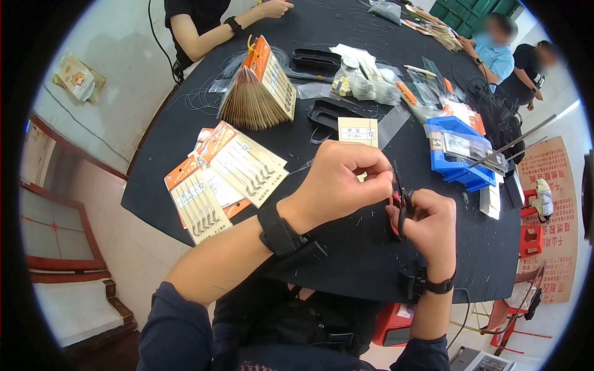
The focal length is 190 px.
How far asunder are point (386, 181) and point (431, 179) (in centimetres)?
23.3

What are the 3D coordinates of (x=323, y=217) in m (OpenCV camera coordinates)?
(0.016, 0.021, 0.200)

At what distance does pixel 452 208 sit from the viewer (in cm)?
19.9

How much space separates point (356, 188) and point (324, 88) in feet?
0.88

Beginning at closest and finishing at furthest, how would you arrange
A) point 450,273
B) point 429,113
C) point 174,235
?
point 450,273
point 174,235
point 429,113

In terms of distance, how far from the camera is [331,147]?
0.579ft

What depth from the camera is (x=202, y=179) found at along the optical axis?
0.870 feet

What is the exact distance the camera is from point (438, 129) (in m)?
0.31

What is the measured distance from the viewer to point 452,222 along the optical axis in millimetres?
200

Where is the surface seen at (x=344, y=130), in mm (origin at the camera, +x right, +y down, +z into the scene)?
(58, -108, 290)

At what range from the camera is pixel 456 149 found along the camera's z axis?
0.932 feet

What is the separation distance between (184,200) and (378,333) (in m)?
0.73

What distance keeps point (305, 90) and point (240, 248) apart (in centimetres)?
30.9

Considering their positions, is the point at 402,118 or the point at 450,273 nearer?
the point at 450,273

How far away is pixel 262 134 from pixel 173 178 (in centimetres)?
17.0

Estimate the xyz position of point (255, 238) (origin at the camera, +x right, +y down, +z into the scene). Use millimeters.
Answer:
(-58, 45, 200)

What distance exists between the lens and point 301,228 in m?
0.21

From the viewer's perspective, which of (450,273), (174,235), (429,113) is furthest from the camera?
(429,113)

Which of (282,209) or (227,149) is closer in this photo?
(282,209)

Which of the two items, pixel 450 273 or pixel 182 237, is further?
pixel 182 237

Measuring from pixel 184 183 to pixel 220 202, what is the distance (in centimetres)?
7.1

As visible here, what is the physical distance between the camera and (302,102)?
32.6 cm

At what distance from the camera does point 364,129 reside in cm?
29.2
